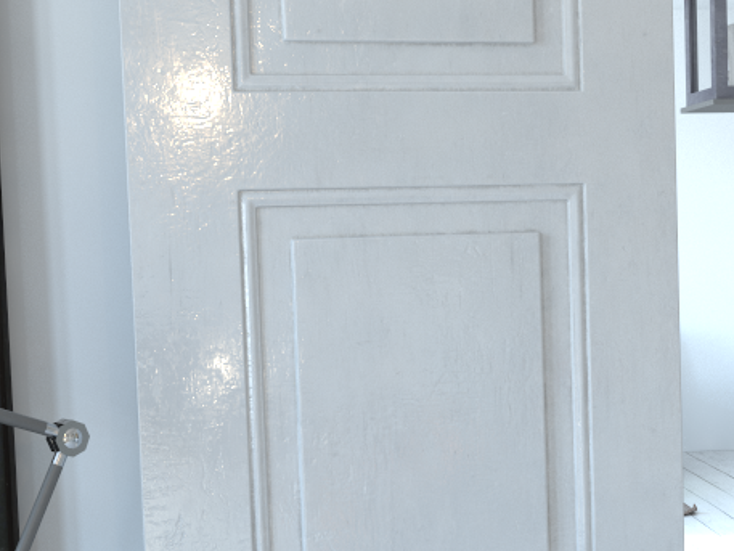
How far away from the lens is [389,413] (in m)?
1.68

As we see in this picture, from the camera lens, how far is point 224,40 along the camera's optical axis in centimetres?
164

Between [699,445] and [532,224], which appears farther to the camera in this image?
[699,445]

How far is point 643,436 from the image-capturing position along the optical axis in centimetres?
175

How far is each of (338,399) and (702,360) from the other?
25.0ft

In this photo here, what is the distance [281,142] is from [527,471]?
1.62 ft

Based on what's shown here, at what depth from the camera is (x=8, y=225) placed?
5.86 ft

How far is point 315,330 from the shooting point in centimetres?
166

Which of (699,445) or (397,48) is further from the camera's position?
(699,445)

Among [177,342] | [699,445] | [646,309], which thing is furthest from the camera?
[699,445]

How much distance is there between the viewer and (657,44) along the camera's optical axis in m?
1.75

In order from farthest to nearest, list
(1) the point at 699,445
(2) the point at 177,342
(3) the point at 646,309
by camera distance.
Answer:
(1) the point at 699,445 → (3) the point at 646,309 → (2) the point at 177,342

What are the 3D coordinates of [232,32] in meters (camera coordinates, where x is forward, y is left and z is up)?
(1.64, 0.15, 0.27)

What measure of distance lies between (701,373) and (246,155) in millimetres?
7702

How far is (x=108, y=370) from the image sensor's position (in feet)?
5.89

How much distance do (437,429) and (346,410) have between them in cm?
11

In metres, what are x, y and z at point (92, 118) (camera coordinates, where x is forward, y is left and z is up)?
(1.79, 0.34, 0.19)

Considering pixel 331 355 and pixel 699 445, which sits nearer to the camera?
pixel 331 355

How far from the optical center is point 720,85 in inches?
126

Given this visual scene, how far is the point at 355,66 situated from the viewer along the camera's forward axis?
1674 mm

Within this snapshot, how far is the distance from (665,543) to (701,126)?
7.48 meters

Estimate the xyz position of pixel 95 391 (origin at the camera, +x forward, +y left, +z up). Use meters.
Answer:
(1.80, 0.34, -0.14)

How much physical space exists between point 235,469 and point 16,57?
1.89 ft
